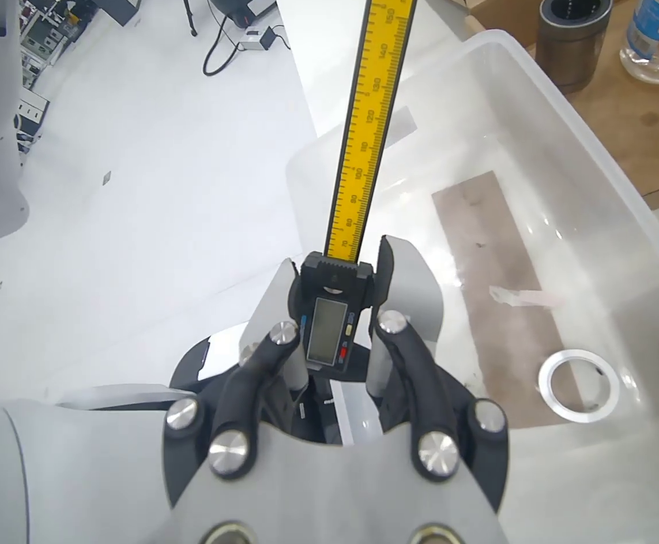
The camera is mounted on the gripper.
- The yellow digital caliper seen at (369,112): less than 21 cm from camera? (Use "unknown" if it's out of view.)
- yes
